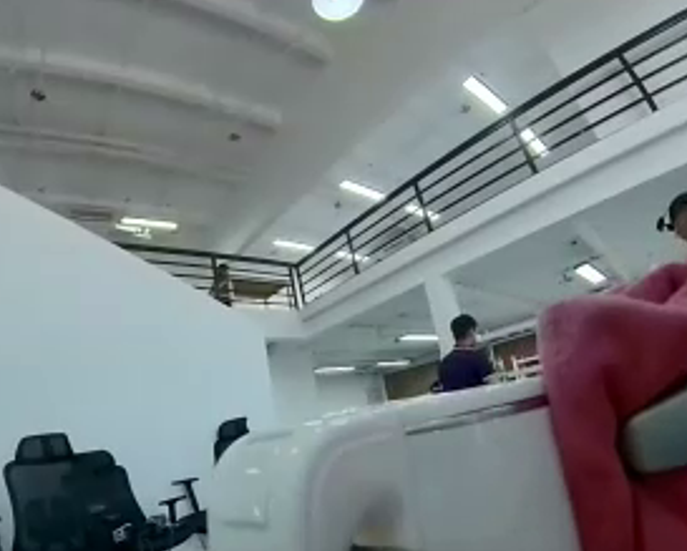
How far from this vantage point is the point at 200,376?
3.01m

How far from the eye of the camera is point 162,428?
8.391ft

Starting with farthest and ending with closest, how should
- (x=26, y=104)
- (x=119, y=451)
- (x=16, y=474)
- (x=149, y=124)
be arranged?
(x=149, y=124) → (x=26, y=104) → (x=119, y=451) → (x=16, y=474)

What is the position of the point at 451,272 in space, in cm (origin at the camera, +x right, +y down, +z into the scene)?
(123.0, -4.9, 439.7)

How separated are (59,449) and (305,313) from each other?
4.39 m

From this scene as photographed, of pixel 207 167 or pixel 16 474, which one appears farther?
pixel 207 167

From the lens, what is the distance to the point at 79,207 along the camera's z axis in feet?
21.14

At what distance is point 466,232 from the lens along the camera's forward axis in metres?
4.14

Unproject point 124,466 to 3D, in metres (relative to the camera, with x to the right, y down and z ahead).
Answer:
(-1.579, 1.347, 2.216)

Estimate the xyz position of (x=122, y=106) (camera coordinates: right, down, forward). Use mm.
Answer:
(-3380, -2867, 5438)

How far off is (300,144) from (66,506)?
6398 mm

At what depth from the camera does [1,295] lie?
6.918ft

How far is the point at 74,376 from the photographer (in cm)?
226.3

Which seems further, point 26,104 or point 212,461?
point 26,104

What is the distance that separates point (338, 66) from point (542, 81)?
10.453ft

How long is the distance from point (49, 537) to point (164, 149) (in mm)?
6559

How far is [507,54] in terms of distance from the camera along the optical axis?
530.8 cm

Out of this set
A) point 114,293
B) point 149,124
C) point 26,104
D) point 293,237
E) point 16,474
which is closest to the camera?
point 16,474

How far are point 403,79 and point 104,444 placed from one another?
5759mm

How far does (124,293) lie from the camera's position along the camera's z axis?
2830 mm

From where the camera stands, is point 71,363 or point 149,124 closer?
point 71,363

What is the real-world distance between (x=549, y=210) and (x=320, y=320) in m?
3.43

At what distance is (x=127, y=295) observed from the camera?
2840 millimetres
